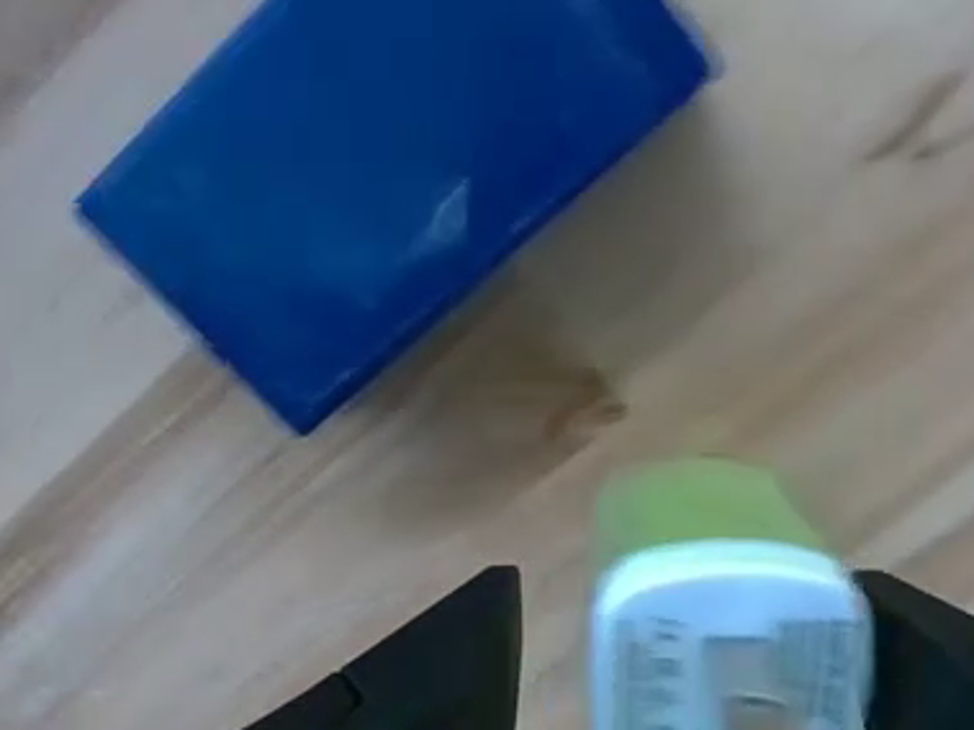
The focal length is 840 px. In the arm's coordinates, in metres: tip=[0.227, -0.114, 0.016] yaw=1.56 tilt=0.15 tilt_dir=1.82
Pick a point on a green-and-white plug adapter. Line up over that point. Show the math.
Green-and-white plug adapter: pixel (720, 646)
Going straight down, the gripper lands at: (678, 611)
Offset right in the picture: about 0.000 m
Offset up in the picture: about 0.008 m, ignoring height (the point only appears below the landing spot because of the viewpoint)
Picture right, in the arm's axes = (cos(yaw), sin(yaw)) = (cos(1.56), sin(1.56)) = (0.011, 1.000)
Picture up, in the arm's axes = (-sin(yaw), cos(yaw)) = (-1.000, 0.011)
Move = offset right * picture right + offset up * picture up = 0.000 * (0.011, 1.000) + 0.008 * (-1.000, 0.011) = (-0.008, 0.000) m
Goal = tip + move = (0.227, -0.114) + (-0.008, 0.000) = (0.219, -0.114) m
Length of the move = sqrt((-0.008)^2 + 0.000^2) = 0.008 m
Lined up before the move (within 0.02 m)? 0.008 < 0.02, so yes
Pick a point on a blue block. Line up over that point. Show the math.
Blue block: pixel (391, 191)
Going straight down, the gripper lands at: (678, 611)
Offset right in the picture: about -0.032 m
Offset up in the picture: about 0.053 m
Picture right, in the arm's axes = (cos(yaw), sin(yaw)) = (cos(1.56), sin(1.56)) = (0.011, 1.000)
Picture up, in the arm's axes = (-sin(yaw), cos(yaw)) = (-1.000, 0.011)
Move = offset right * picture right + offset up * picture up = -0.032 * (0.011, 1.000) + 0.053 * (-1.000, 0.011) = (-0.053, -0.031) m
Goal = tip + move = (0.227, -0.114) + (-0.053, -0.031) = (0.174, -0.145) m
Length of the move = sqrt((-0.053)^2 + (-0.031)^2) = 0.061 m
Lined up before the move (within 0.02 m)? 0.061 >= 0.02, so no
